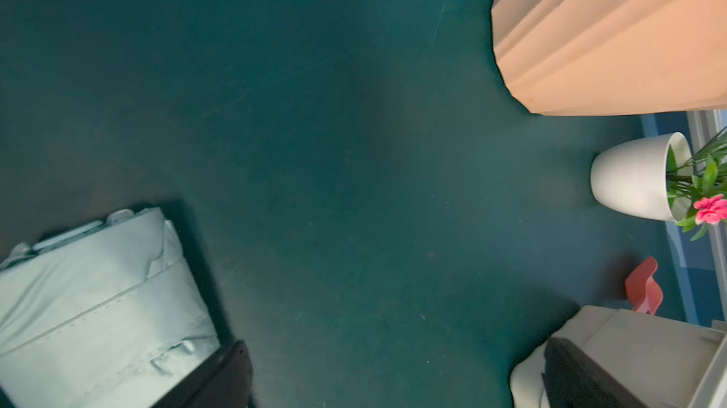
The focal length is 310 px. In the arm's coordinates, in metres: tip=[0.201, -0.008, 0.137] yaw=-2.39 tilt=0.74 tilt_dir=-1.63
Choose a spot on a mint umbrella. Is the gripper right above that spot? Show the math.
Mint umbrella: at (82, 303)
Spot straight below the gripper: (288, 252)
Gap right in the picture ≈ -0.089 m
Gap up in the picture ≈ 0.000 m
Picture right, in the arm's axes = (cos(yaw), sin(yaw)) = (cos(-2.39), sin(-2.39)) = (-0.731, -0.683)
Picture up, in the arm's axes = (-sin(yaw), cos(yaw)) = (0.683, -0.731)
Move = gap right × picture right + gap up × picture up = -0.089 × (-0.731, -0.683) + 0.000 × (0.683, -0.731) = (0.065, 0.061) m
Goal = tip + move = (0.201, -0.008) + (0.065, 0.061) = (0.266, 0.053) m
Distance to move = √(0.065² + 0.061²) = 0.089 m
Lined up (within 0.02 m)? 0.089 ≥ 0.02, so no
